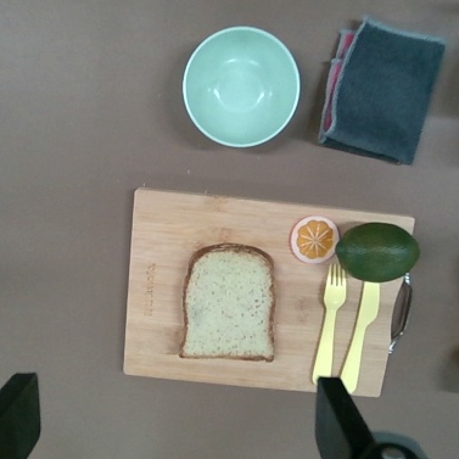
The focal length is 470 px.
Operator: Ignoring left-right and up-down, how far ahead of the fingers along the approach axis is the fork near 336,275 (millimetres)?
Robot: Approximately 387 mm
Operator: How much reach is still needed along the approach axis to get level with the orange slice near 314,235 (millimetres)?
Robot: Approximately 385 mm
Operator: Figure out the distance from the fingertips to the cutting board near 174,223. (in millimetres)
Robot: Approximately 394 mm
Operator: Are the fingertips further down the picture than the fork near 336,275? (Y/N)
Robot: Y
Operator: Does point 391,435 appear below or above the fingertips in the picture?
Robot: Below
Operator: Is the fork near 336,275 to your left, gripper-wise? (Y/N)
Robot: N
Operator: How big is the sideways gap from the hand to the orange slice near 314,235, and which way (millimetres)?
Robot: 132 mm to the right
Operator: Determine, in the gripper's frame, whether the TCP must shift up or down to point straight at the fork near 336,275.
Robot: Down
